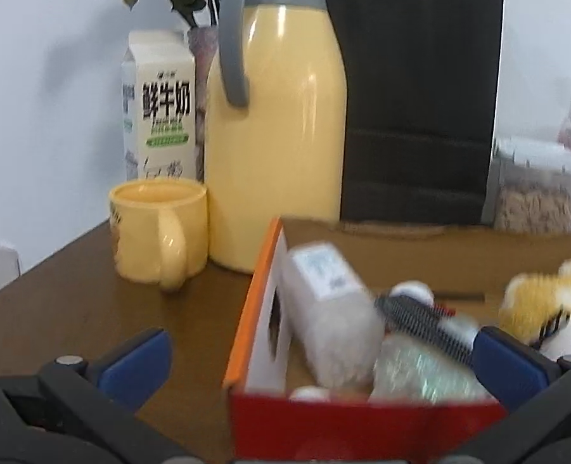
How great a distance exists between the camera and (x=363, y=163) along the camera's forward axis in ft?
1.80

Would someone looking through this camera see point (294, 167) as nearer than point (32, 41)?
Yes

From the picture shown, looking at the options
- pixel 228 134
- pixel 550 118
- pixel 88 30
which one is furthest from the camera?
pixel 88 30

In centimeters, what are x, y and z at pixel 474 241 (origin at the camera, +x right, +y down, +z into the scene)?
(16.3, 0.9, 38.7)

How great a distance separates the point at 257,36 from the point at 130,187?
193mm

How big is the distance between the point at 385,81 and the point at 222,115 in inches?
8.23

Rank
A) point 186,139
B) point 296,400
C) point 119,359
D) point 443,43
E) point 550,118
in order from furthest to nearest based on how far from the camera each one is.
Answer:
point 550,118 → point 186,139 → point 443,43 → point 296,400 → point 119,359

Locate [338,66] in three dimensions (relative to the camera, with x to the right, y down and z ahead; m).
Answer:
(0.049, -0.157, 0.429)

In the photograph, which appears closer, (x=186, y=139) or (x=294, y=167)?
(x=294, y=167)

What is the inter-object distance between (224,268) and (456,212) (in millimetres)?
278

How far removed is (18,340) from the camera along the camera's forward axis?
12.61 inches

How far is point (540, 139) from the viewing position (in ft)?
1.95

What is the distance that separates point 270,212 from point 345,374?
0.678 ft

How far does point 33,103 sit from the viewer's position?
740 millimetres

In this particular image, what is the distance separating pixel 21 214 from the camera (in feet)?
2.69

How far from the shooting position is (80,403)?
7.8 centimetres

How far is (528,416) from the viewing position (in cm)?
7.0

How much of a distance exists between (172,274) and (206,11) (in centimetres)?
35.3

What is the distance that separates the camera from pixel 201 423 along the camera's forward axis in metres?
0.26

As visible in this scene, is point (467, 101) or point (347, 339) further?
point (467, 101)

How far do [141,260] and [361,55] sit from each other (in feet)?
1.09

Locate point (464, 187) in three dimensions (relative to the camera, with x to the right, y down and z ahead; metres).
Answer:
(0.208, -0.052, 0.523)

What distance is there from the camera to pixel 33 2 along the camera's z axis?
0.68m
